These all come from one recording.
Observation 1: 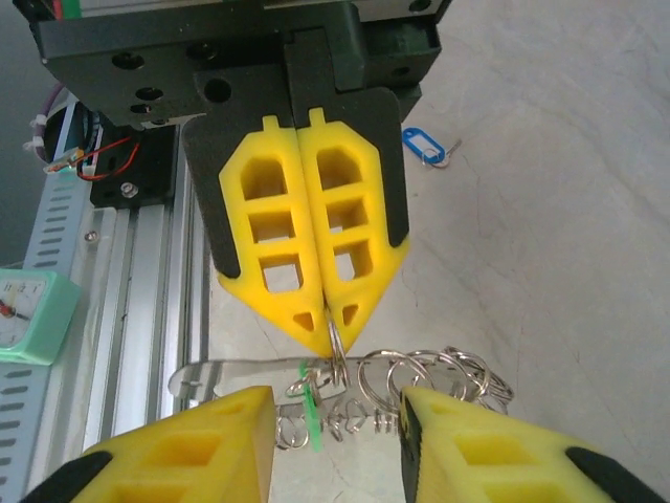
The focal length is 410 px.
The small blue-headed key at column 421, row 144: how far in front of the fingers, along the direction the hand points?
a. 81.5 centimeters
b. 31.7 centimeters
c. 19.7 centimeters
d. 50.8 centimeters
b.
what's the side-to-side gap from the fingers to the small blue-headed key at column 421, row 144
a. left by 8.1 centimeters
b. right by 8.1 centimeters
b.
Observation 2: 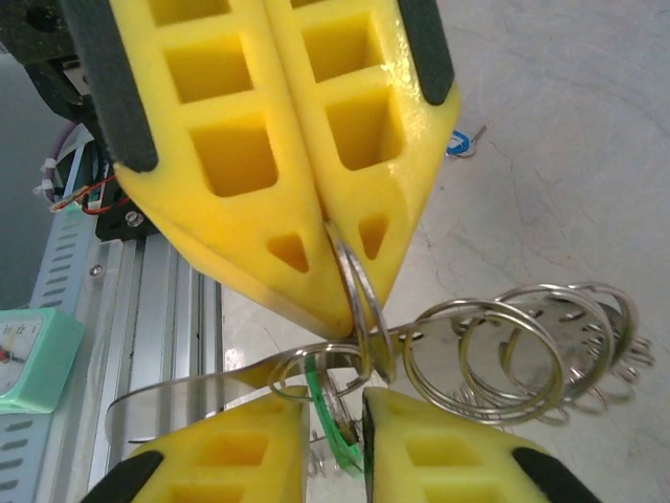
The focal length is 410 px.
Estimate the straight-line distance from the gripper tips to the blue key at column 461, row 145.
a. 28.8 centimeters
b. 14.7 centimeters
a.
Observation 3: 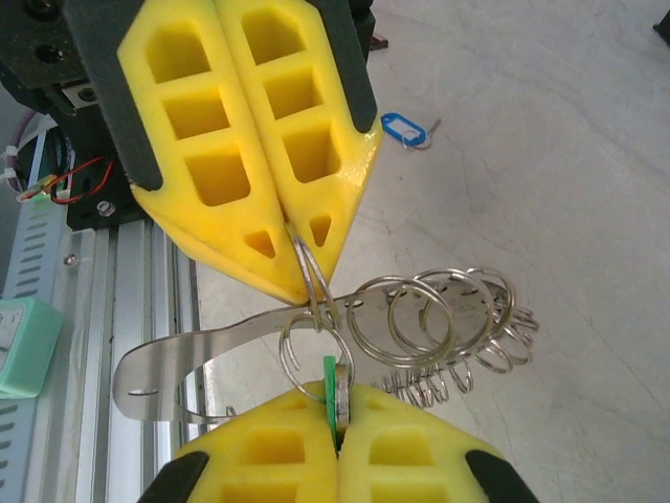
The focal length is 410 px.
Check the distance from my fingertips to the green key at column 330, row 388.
1.4 centimeters
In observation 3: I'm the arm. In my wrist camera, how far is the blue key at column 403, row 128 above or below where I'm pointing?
up by 1.0 centimeters
